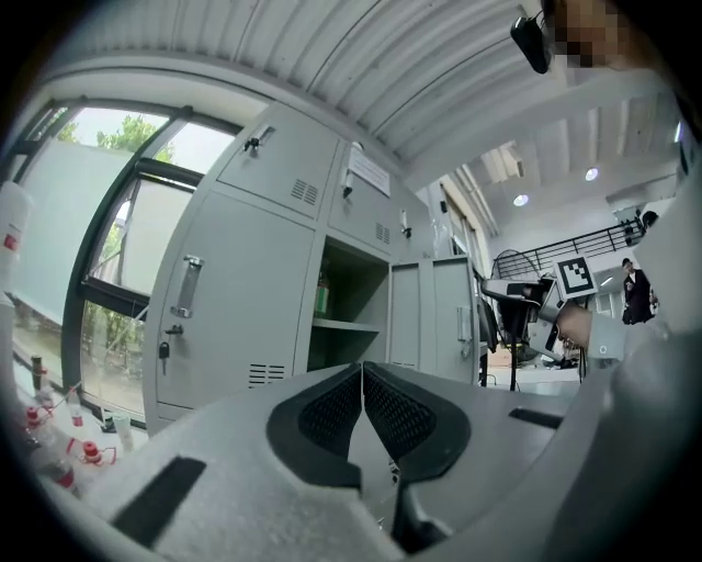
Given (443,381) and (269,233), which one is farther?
(269,233)

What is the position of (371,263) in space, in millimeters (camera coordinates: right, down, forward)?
(47, -66, 574)

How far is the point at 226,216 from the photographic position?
274 millimetres

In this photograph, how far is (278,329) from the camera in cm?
30.7

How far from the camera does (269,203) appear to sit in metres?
0.34

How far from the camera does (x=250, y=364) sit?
0.856ft

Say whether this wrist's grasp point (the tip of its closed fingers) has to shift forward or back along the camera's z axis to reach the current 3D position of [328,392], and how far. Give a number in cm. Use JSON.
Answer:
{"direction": "back", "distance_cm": 3.7}

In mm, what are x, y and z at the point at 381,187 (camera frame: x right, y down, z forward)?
(95, -390, 615)

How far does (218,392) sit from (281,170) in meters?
0.52

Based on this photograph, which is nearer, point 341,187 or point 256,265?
point 256,265

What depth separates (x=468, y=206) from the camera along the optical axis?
4159 mm

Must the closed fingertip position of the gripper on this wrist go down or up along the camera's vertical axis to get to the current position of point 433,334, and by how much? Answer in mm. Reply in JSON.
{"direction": "down", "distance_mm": 90}

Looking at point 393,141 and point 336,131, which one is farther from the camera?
point 393,141

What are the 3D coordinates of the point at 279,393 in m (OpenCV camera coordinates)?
(-0.039, 0.054, 0.068)

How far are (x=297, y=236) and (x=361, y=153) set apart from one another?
20.06 inches

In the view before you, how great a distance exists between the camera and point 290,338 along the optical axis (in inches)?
12.51

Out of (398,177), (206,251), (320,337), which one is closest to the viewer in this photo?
(206,251)

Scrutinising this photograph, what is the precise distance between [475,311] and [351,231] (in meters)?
0.42

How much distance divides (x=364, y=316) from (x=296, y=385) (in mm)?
562

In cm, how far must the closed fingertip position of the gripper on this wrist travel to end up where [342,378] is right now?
2.8

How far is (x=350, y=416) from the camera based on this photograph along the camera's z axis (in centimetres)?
8.7

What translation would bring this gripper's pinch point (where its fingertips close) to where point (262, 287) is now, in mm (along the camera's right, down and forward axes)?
(-198, -45, 194)

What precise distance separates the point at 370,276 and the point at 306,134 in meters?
0.56

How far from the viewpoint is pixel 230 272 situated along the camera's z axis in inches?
10.60

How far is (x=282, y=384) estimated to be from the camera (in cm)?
7.7

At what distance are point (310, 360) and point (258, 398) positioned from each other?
73.4cm

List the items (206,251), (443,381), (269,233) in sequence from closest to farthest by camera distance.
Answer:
(443,381) < (206,251) < (269,233)
